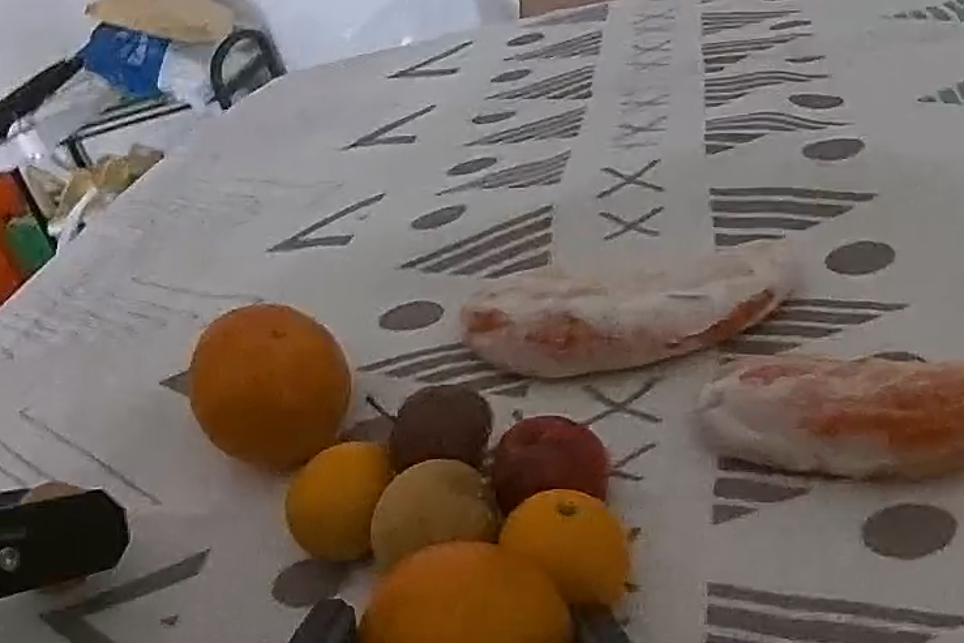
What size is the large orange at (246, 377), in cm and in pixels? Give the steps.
Physical size: about 4.0 cm
Endpoints: (191, 359), (345, 410)
Size in pixels = sqrt((345 - 191)^2 + (410 - 359)^2) = 162 px
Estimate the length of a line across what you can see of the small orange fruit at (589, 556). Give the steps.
Physical size: about 2.4 cm
Endpoints: (525, 501), (626, 588)
Size in pixels = sqrt((626 - 525)^2 + (588 - 501)^2) = 133 px
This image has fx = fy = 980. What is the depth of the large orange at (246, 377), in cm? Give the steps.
Distance = focal length * physical size / size in pixels = 980 * 4.0 / 162 = 24.2 cm
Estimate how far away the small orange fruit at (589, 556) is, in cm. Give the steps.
Distance = focal length * physical size / size in pixels = 980 * 2.4 / 133 = 17.7 cm
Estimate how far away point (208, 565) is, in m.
0.220
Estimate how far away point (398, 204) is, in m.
0.330
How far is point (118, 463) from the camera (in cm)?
26.1
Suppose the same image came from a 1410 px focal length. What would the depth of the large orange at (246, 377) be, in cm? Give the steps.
Distance = focal length * physical size / size in pixels = 1410 * 4.0 / 162 = 34.8 cm
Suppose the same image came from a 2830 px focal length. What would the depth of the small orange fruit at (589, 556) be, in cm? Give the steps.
Distance = focal length * physical size / size in pixels = 2830 * 2.4 / 133 = 51.1 cm
